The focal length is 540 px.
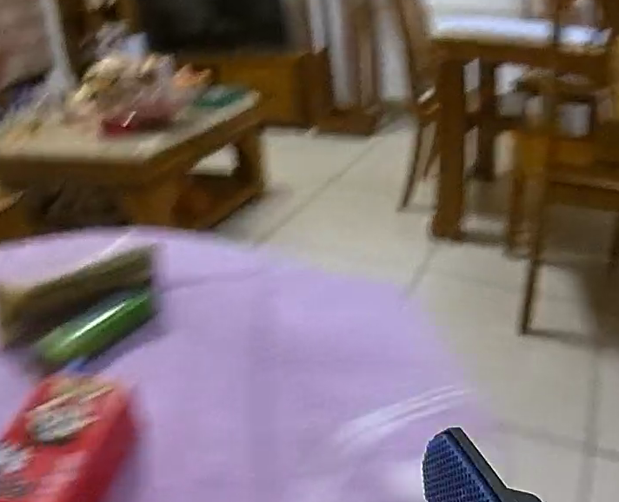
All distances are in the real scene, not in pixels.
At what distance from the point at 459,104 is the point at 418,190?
0.695 meters

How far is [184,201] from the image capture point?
2106mm

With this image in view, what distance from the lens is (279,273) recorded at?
0.402m

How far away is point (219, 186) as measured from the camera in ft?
7.741

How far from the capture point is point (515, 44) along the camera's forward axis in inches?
61.77

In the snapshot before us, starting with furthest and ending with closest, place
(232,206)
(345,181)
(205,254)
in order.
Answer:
(345,181), (232,206), (205,254)

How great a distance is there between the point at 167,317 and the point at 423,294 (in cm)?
146.1

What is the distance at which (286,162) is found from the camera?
291.0cm

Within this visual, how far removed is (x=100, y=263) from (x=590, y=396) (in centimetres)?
136.2

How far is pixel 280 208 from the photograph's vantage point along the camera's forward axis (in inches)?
93.54

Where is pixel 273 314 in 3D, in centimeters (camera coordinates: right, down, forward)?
(-2.4, 4.2, 35.6)

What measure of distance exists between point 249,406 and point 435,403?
0.334ft

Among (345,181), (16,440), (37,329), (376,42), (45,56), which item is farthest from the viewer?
(45,56)

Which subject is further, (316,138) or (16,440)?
(316,138)

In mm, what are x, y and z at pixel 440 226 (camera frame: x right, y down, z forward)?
(509, -100, 2049)

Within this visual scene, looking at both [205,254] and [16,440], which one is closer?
[16,440]

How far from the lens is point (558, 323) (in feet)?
5.135

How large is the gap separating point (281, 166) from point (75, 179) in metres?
1.219

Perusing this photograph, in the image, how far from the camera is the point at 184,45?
11.922ft

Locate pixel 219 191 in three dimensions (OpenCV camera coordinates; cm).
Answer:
(-38.6, -26.1, 231.3)

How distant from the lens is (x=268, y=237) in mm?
2133

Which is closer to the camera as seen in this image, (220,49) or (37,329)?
(37,329)

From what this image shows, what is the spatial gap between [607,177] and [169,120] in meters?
1.593
